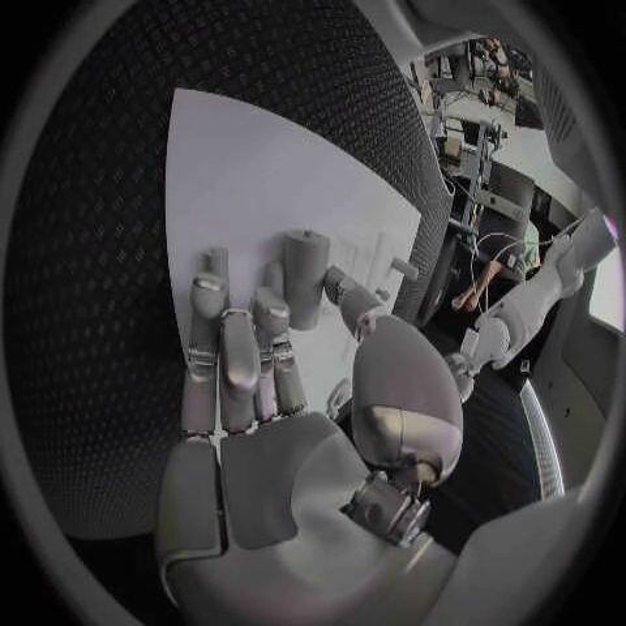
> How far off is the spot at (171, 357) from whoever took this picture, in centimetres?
10.8 centimetres from the camera.
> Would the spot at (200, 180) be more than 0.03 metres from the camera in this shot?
yes
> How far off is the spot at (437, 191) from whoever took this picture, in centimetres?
Roughly 31.6 centimetres from the viewpoint.
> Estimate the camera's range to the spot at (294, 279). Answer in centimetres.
The depth is 12.8 centimetres.
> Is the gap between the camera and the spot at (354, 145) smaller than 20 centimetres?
yes
